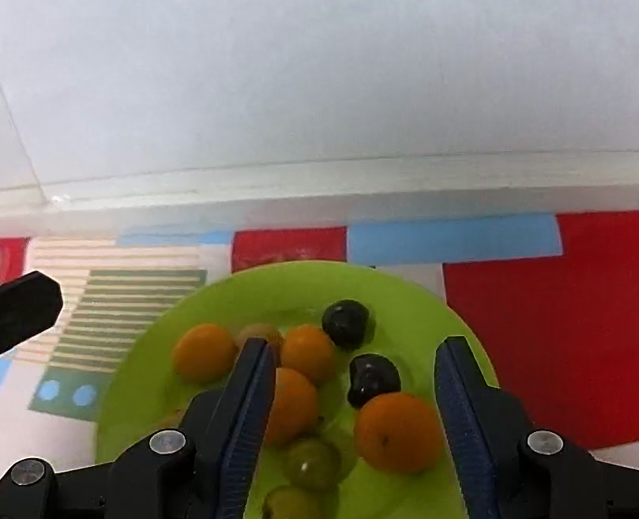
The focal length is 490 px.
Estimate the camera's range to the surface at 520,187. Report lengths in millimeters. Roughly 323 millimeters.
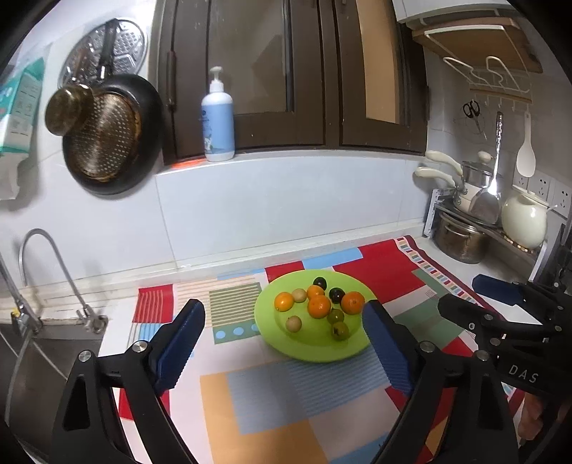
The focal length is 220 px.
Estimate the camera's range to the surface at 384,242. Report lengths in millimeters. Roughly 554 millimeters.
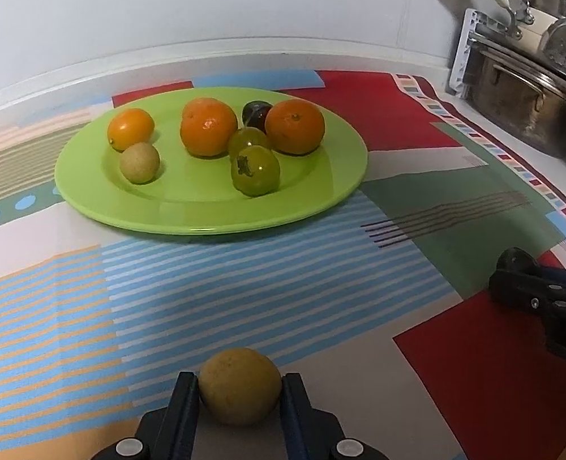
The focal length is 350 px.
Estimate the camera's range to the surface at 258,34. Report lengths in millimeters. Roughly 368 millimeters.
